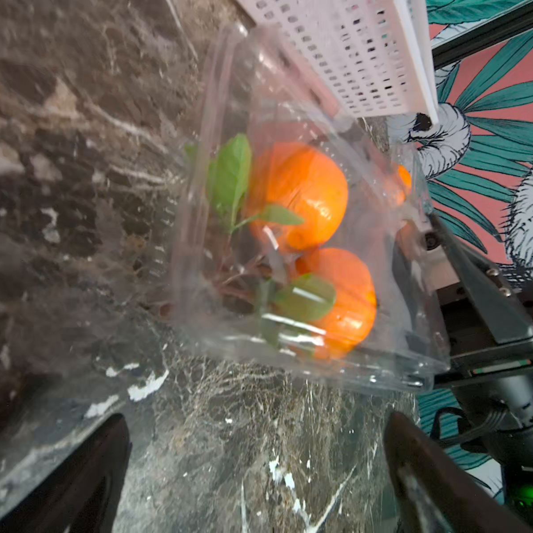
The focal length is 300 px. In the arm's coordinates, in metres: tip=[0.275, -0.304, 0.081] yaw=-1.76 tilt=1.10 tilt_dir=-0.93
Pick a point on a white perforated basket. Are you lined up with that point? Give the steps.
White perforated basket: pixel (363, 41)
Spot straight below the gripper: (138, 403)
Gap right in the picture ≈ 0.114 m
Gap up in the picture ≈ 0.234 m
Picture right, in the arm's axes = (cos(yaw), sin(yaw)) = (cos(-1.76), sin(-1.76)) = (-0.188, -0.982)
Picture up, in the arm's axes = (-sin(yaw), cos(yaw)) = (0.982, -0.188)
Move = gap right * picture right + gap up * picture up = 0.114 * (-0.188, -0.982) + 0.234 * (0.982, -0.188) = (0.208, -0.156) m
Goal = tip + move = (0.275, -0.304) + (0.208, -0.156) = (0.483, -0.460) m
Length of the move = sqrt(0.208^2 + (-0.156)^2) = 0.260 m
Lined up (within 0.02 m)? 0.260 >= 0.02, so no
